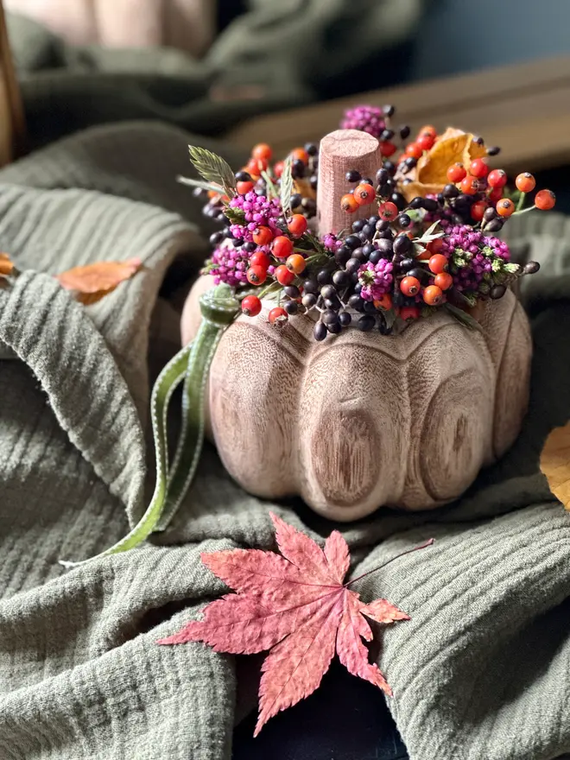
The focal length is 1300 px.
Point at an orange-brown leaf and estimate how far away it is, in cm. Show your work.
Pixel: (98, 278)
Endpoints: (63, 287), (140, 266)
Size in the image = sqrt((140 - 63)**2 + (287 - 266)**2) = 80 px
Actual size ~ 3.3 cm
Depth = focal length * actual size / size in the image = 1300 * 3.3 / 80 = 53.6 cm
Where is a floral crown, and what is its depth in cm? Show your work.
Pixel: (382, 245)
Endpoints: (211, 237), (553, 204)
Size in the image = sqrt((553 - 211)**2 + (237 - 204)**2) = 344 px
Actual size ~ 12.4 cm
Depth = focal length * actual size / size in the image = 1300 * 12.4 / 344 = 46.9 cm
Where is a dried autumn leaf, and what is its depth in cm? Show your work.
Pixel: (290, 615)
Endpoints: (212, 602), (407, 617)
Size in the image = sqrt((407 - 212)**2 + (617 - 602)**2) = 196 px
Actual size ~ 6.8 cm
Depth = focal length * actual size / size in the image = 1300 * 6.8 / 196 = 45.1 cm
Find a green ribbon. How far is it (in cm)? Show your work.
Pixel: (192, 420)
Endpoints: (137, 544), (223, 285)
Size in the image = sqrt((223 - 137)**2 + (544 - 285)**2) = 273 px
Actual size ~ 10.7 cm
Depth = focal length * actual size / size in the image = 1300 * 10.7 / 273 = 51.0 cm
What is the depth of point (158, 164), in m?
0.62
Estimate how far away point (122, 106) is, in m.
0.69
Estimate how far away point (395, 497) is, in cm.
49.4
